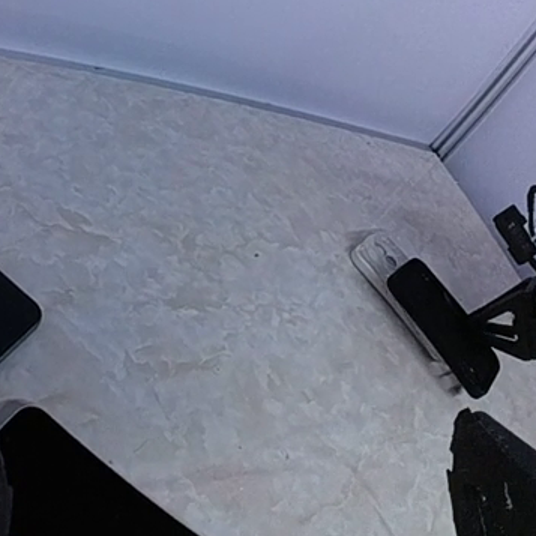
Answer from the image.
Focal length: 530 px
how far is the black phone at (74, 502) in front of gripper along the direction its pointing
=> Approx. 8.1 cm.
To point the jaws dead-on at the black phone at (74, 502), how much should they move horizontally and vertically in the gripper's frame?
=> Needs 7.8 cm to the left and 16.6 cm down to point at the black phone at (74, 502).
